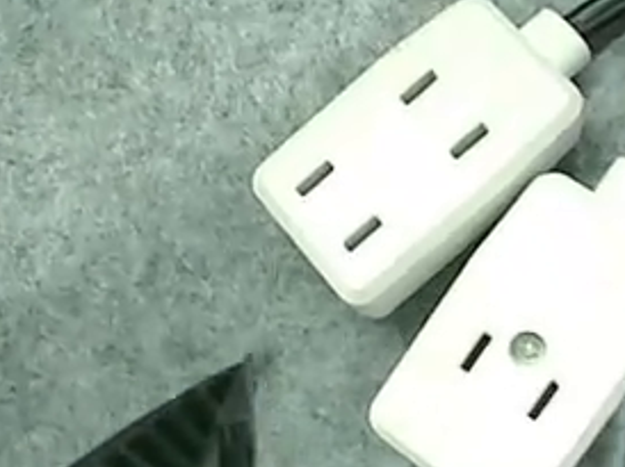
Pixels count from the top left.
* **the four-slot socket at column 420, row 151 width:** 3.1 cm
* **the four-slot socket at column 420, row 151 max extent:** 5.7 cm
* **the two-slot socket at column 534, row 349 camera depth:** 15.6 cm
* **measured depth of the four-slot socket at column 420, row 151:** 16.0 cm
